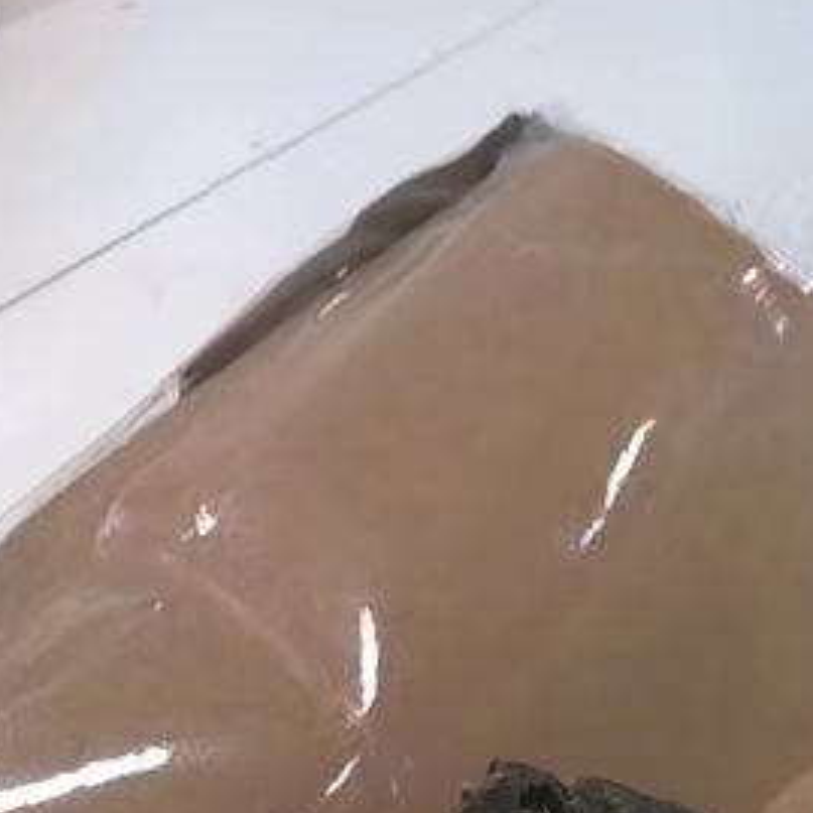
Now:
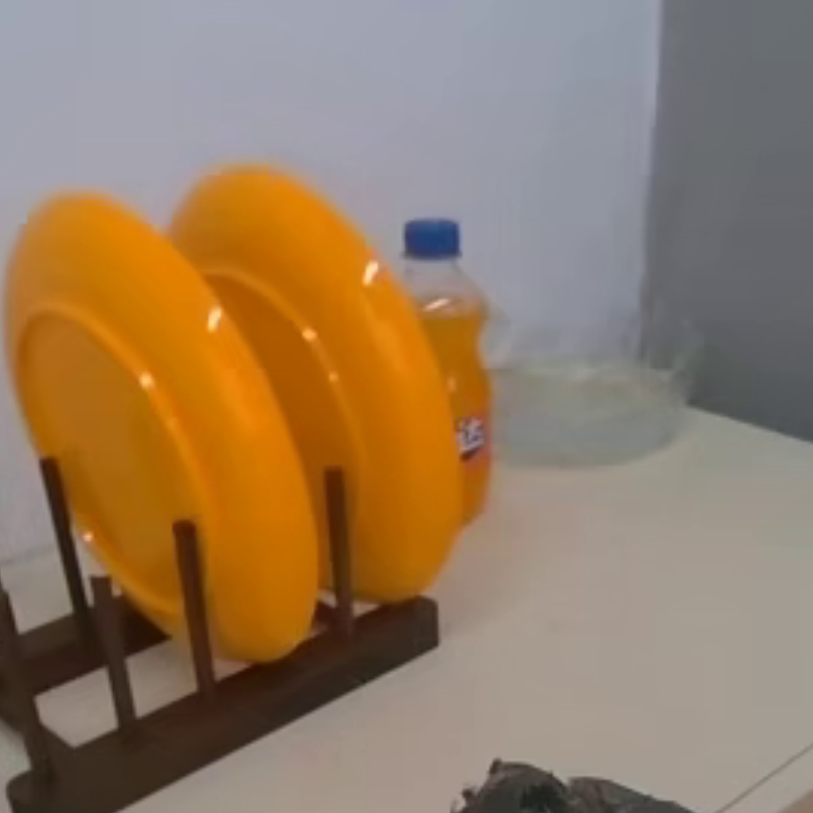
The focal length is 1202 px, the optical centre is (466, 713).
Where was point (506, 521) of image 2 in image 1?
out of view
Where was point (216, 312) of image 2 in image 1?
out of view
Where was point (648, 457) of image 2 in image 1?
out of view
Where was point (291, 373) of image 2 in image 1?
out of view
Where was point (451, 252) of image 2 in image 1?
out of view
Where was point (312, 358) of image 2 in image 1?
out of view
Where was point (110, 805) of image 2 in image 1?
out of view
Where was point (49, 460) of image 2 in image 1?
out of view
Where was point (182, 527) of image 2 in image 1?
out of view
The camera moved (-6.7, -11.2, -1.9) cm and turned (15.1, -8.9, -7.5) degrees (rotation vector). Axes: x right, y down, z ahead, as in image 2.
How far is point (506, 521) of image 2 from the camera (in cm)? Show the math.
Same point in image 1: out of view, so can't triangulate
Depth ≈ 64.9 cm
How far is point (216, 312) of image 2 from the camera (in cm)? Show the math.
Same point in image 1: out of view, so can't triangulate
Depth ≈ 37.6 cm
